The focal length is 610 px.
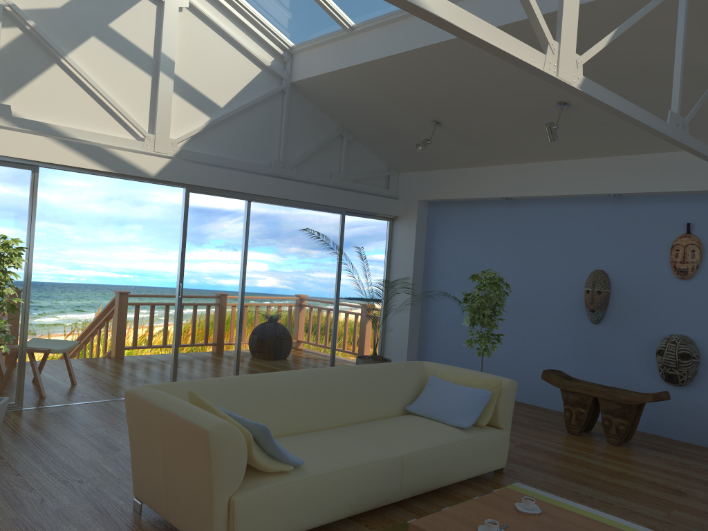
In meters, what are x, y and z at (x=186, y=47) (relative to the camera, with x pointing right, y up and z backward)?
(-1.58, 2.06, -5.78)

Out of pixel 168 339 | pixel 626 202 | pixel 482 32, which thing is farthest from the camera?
pixel 168 339

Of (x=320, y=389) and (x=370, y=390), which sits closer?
(x=320, y=389)

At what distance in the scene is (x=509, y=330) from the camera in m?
6.77

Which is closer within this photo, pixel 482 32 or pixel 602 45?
pixel 482 32

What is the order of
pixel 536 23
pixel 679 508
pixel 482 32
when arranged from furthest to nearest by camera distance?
pixel 679 508 > pixel 536 23 > pixel 482 32

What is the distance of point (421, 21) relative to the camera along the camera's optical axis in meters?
5.25

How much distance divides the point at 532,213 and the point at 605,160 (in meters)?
1.01

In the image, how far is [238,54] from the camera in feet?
20.2

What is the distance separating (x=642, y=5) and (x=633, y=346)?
3115 mm

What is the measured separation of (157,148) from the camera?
18.3 feet

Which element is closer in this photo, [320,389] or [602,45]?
[602,45]

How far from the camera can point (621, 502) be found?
150 inches

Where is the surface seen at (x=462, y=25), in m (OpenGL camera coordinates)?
(0.40, 0.87, -2.23)

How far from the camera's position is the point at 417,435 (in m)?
3.70

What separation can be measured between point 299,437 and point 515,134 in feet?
12.7

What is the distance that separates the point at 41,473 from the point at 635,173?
5305 mm

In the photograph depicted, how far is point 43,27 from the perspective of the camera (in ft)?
16.2

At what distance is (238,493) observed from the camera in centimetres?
271

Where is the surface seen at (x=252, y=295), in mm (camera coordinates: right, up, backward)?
(-1065, -314, -6400)

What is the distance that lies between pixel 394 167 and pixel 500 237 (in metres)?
1.67

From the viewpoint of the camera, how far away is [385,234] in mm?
7804

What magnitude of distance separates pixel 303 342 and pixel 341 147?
230 cm
